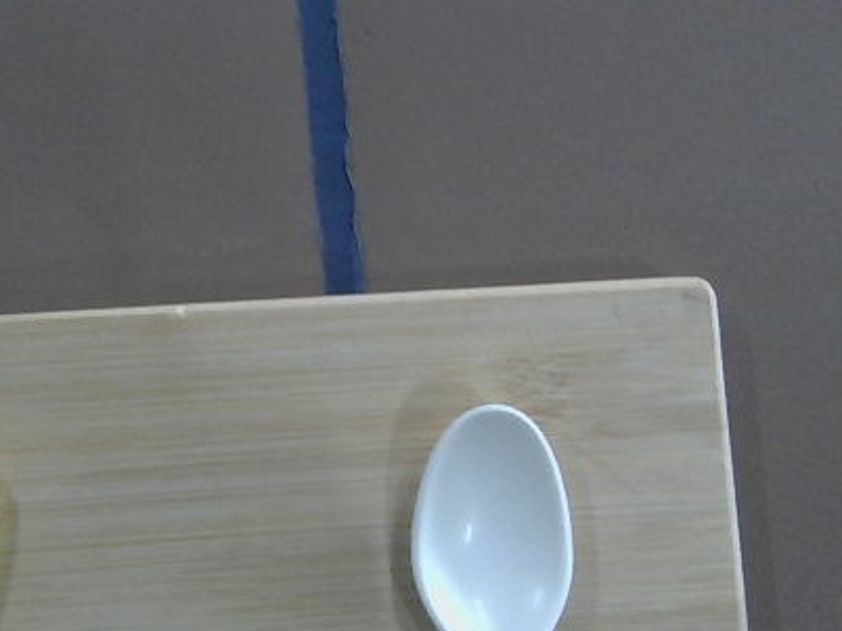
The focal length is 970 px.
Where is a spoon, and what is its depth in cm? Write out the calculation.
Pixel: (493, 539)
Opposite edges: (419, 592), (566, 592)
Span in the image = 566 − 419 = 147 px
Physical span ≈ 3.1 cm
Depth = focal length × physical span / span in the image = 970 × 3.1 / 147 = 20.5 cm
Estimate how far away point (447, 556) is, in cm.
20.3
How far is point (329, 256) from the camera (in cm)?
23.1
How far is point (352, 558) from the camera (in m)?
0.209
